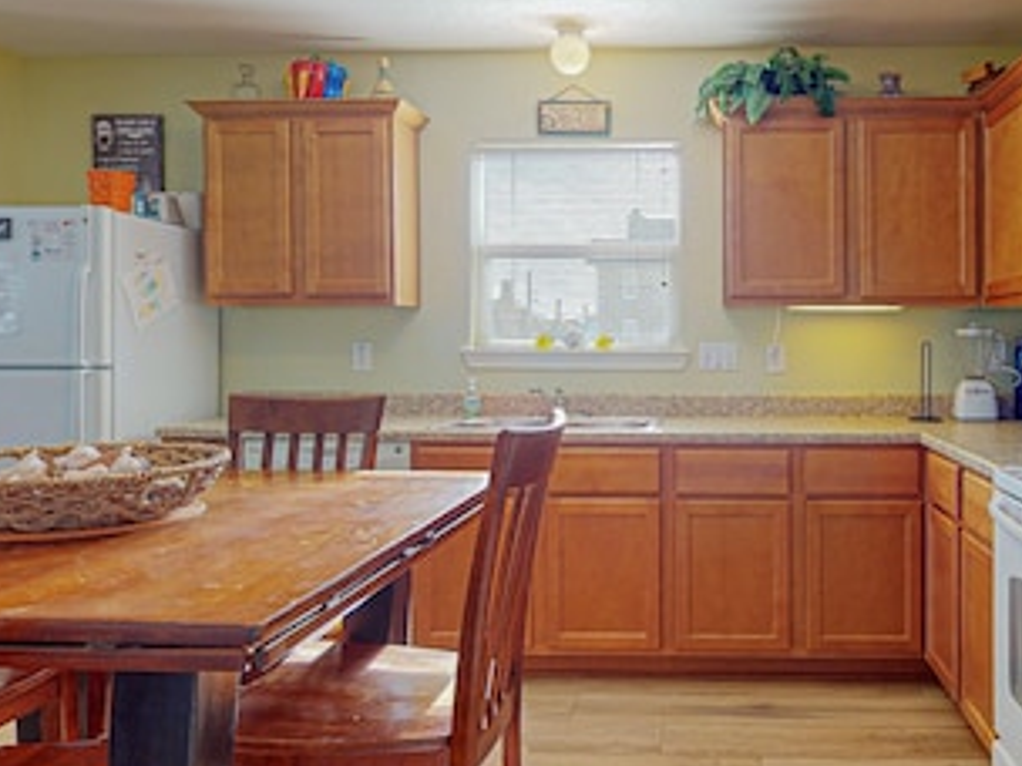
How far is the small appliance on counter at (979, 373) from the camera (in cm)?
392.9
